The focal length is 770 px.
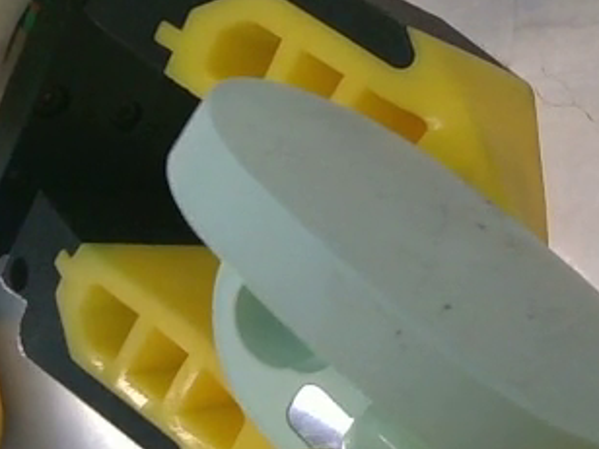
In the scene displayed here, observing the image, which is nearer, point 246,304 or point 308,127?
point 308,127

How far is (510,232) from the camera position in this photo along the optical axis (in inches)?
3.08

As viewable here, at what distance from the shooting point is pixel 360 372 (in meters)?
0.062

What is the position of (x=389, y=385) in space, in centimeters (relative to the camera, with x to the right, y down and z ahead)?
(0.7, 1.3, 6.1)

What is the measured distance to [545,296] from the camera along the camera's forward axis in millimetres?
71

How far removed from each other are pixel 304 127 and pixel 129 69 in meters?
0.074

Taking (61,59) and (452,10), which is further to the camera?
(452,10)

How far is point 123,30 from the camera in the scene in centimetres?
12.2

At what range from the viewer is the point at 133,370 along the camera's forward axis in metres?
0.129

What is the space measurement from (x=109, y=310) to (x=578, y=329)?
8.5 centimetres

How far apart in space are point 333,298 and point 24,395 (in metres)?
0.755

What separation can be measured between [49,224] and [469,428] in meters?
0.095

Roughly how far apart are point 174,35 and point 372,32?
0.104 ft

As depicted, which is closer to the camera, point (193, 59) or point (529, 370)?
point (529, 370)

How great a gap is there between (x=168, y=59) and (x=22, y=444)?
0.720 m

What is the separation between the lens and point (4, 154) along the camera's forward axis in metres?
0.140

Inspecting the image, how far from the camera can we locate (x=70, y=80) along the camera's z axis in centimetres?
13.8

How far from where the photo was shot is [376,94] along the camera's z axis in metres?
0.105

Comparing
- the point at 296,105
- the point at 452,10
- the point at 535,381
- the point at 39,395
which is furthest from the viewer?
the point at 39,395

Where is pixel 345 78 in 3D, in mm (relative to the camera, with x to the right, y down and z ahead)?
(6, -20, 106)

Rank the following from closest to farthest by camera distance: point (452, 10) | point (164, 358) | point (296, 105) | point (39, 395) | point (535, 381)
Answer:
point (535, 381) < point (296, 105) < point (164, 358) < point (452, 10) < point (39, 395)

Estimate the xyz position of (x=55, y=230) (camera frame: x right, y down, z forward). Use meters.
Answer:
(-0.041, 0.001, 0.135)

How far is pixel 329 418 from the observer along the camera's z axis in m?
0.105
